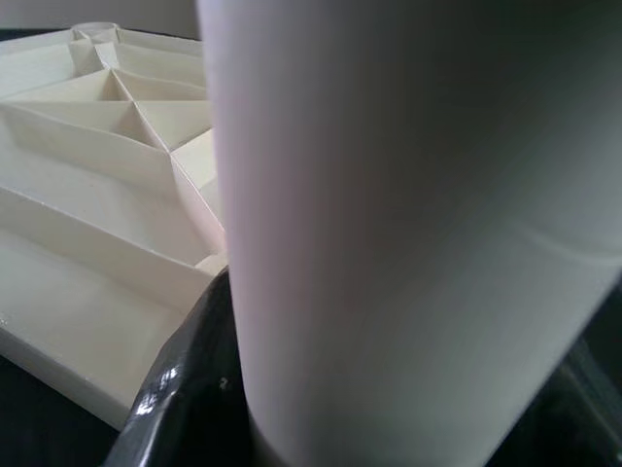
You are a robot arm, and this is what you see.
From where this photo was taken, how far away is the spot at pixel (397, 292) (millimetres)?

About 49 millimetres.

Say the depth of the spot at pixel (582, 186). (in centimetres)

4.4 centimetres or so.

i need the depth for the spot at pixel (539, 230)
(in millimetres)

Estimated at 46 millimetres.

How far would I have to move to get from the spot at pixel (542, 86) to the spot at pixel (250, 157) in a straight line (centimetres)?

~3.2 centimetres

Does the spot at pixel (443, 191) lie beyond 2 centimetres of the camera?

Yes

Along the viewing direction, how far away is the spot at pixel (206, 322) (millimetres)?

63 millimetres or so.

